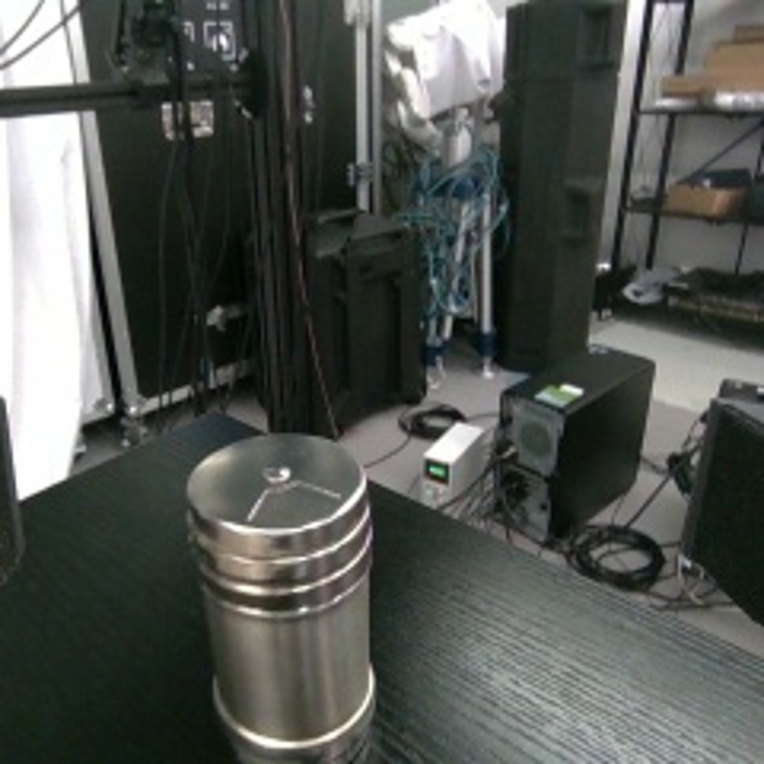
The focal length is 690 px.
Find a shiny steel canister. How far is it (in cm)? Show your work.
Pixel: (278, 507)
Opposite edges: (206, 600), (369, 597)
Apparent size = sqrt((369 - 206)^2 + (600 - 597)^2) = 163 px
Actual size ≈ 3.7 cm
Depth = focal length * actual size / apparent size = 690 * 3.7 / 163 = 15.7 cm
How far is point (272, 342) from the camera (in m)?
1.443
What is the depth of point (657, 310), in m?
2.826
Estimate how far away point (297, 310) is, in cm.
142.4
